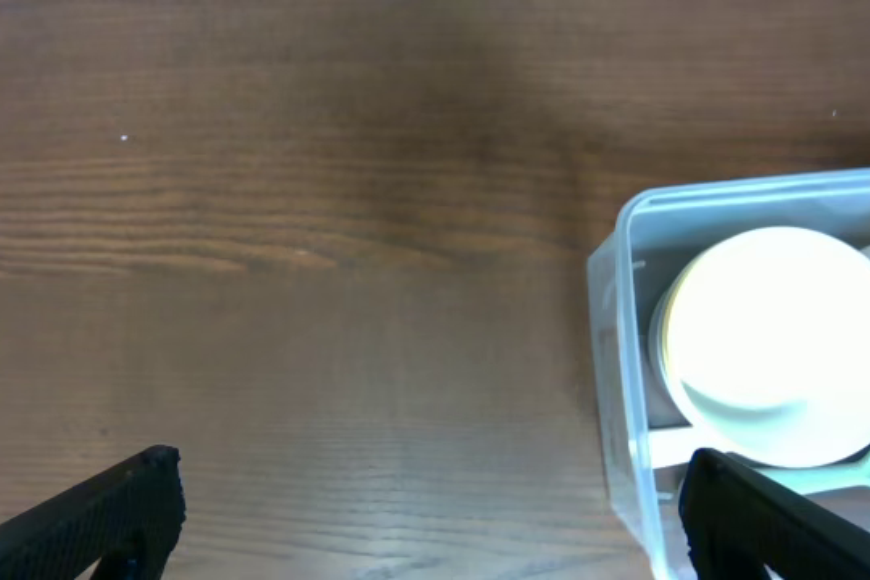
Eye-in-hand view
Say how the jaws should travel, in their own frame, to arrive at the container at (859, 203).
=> 8.3 in to the right, 0.0 in up, 6.8 in forward
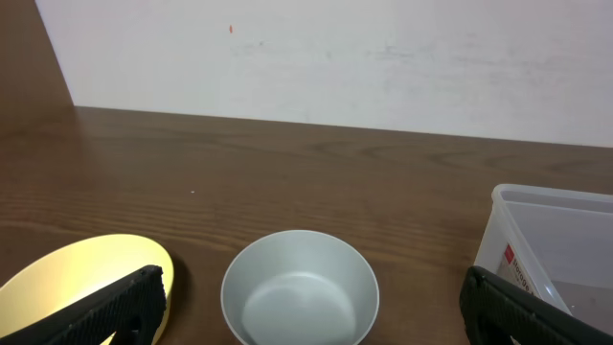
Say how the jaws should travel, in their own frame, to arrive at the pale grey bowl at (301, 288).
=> 0.2 in to the left, 5.9 in down, 5.5 in forward
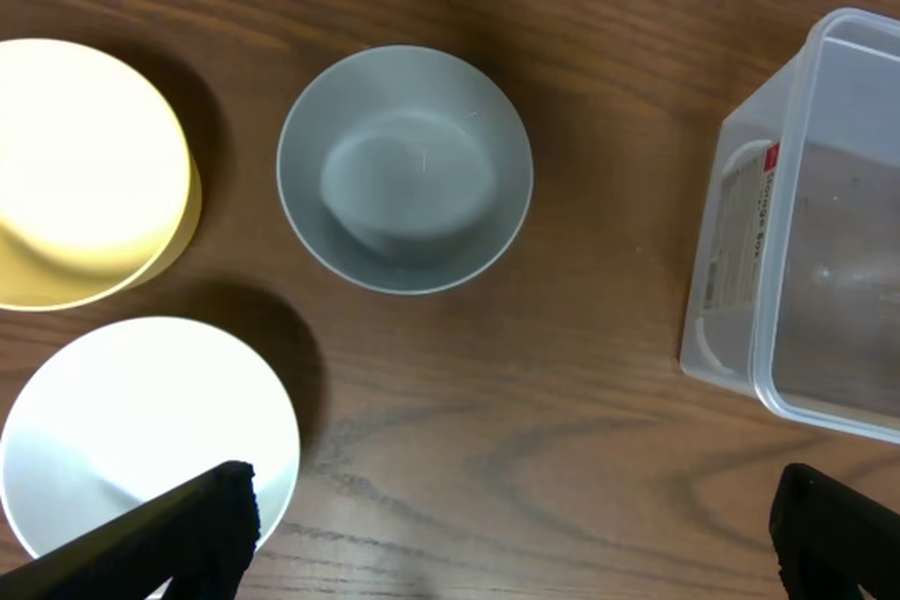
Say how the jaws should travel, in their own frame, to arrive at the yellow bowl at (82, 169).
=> 8.6 in to the left, 0.5 in up, 8.1 in forward
